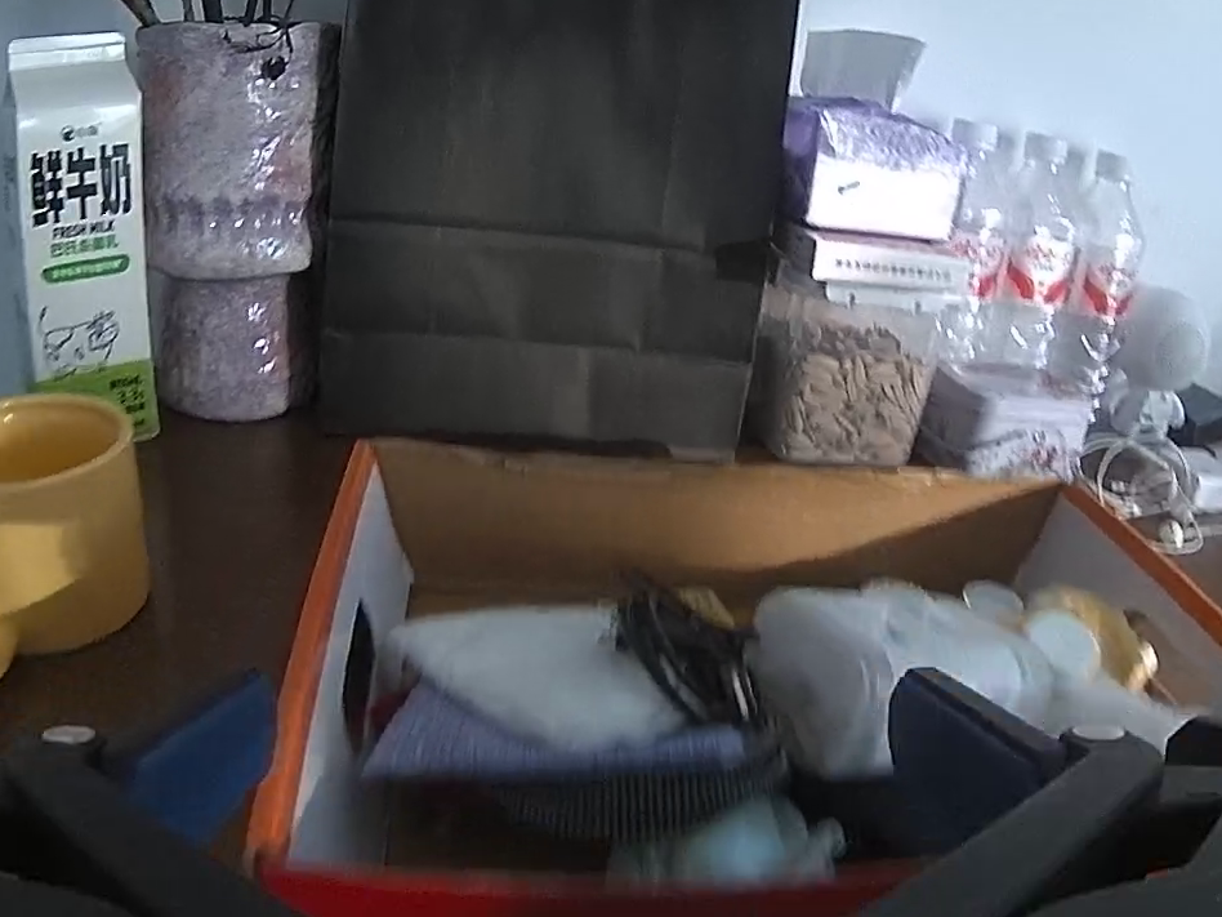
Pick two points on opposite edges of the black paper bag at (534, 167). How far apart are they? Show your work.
Actual size: about 25.1 cm
Endpoints: (334, 149), (776, 190)
Size in the image = sqrt((776 - 334)^2 + (190 - 149)^2) = 444 px
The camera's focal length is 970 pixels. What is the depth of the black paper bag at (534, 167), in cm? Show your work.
Distance = focal length * actual size / size in the image = 970 * 25.1 / 444 = 54.8 cm
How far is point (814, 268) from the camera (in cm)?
50.8
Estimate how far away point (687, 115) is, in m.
0.518
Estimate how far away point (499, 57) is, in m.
0.507
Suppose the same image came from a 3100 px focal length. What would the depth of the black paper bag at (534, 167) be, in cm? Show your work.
Distance = focal length * actual size / size in the image = 3100 * 25.1 / 444 = 175.2 cm
